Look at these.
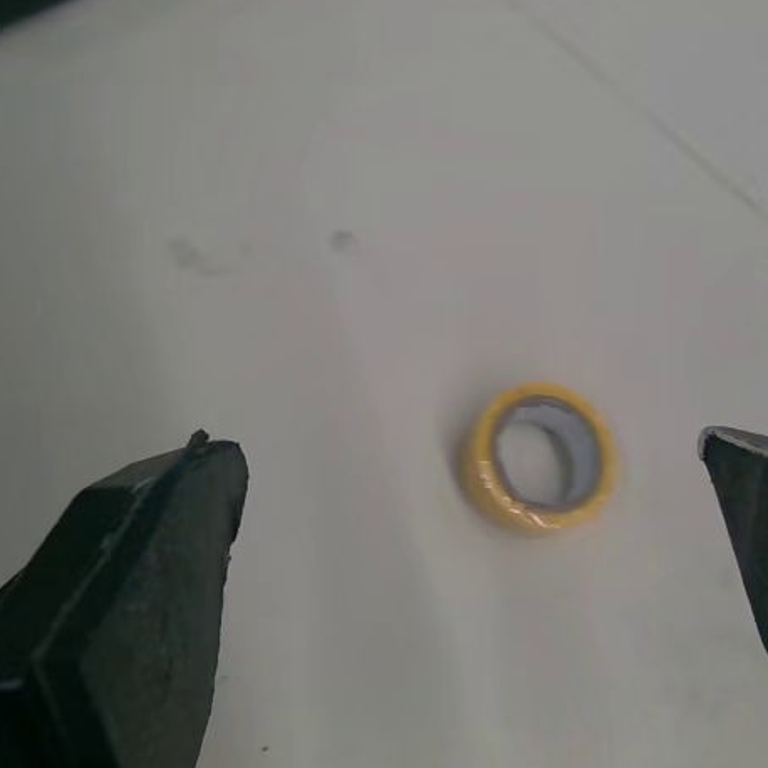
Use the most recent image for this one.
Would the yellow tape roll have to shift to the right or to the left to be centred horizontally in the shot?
left
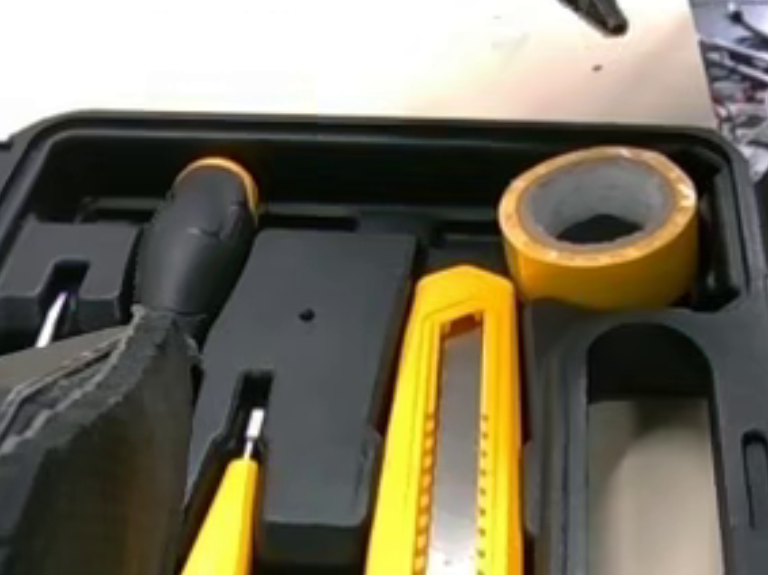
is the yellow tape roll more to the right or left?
right
